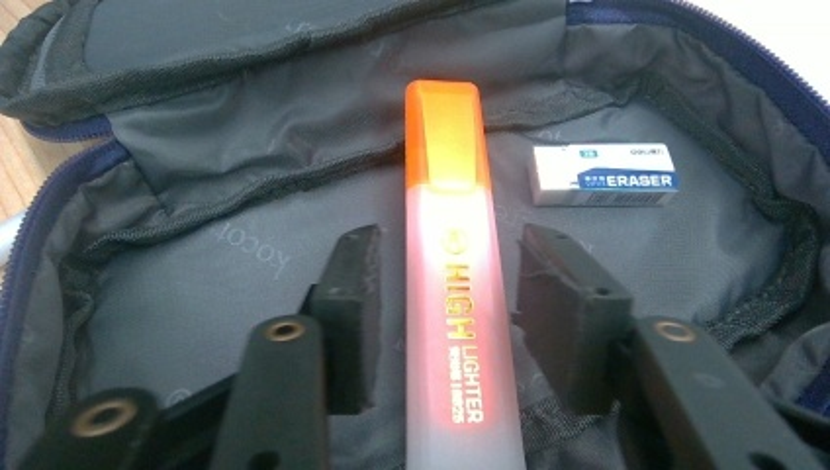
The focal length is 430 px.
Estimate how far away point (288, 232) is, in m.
0.132
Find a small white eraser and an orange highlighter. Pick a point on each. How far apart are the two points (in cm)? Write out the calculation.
Small white eraser: at (596, 173), depth ≈ 13.2 cm
Orange highlighter: at (462, 406), depth ≈ 9.1 cm
Difference across the image ≈ 7.2 cm
Depth difference = 13.2 - 9.1 = 4.1 cm
Distance = √(difference across the image² + depth difference²) = √(7.2² + 4.1²) = 8.3 cm
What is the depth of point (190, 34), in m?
0.139
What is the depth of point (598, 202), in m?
0.135
